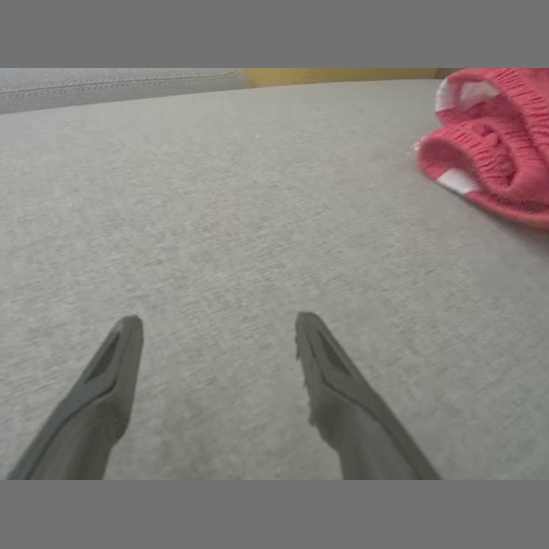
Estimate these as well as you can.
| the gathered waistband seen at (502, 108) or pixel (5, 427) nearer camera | Pixel (5, 427) |
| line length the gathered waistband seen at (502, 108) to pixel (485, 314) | 13.0 cm |
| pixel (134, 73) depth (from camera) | 45.0 cm |
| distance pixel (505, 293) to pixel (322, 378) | 13.2 cm |
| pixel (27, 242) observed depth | 14.1 cm |
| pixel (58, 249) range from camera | 14.2 cm |
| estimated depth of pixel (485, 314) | 16.5 cm |
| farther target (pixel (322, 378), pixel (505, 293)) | Pixel (505, 293) |
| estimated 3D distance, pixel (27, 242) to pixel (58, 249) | 1.3 cm |
